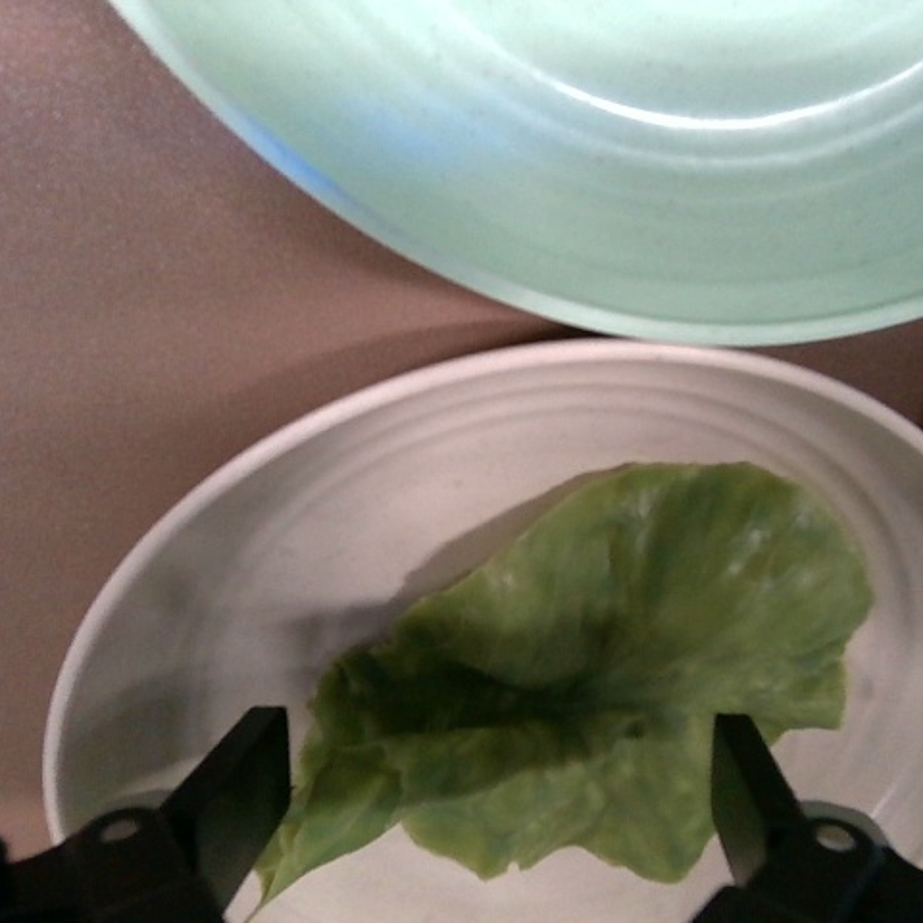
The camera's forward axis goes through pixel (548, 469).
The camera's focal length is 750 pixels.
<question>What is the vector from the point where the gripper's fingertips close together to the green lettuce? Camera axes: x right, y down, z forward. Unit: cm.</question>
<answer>(2.9, -3.3, -1.5)</answer>
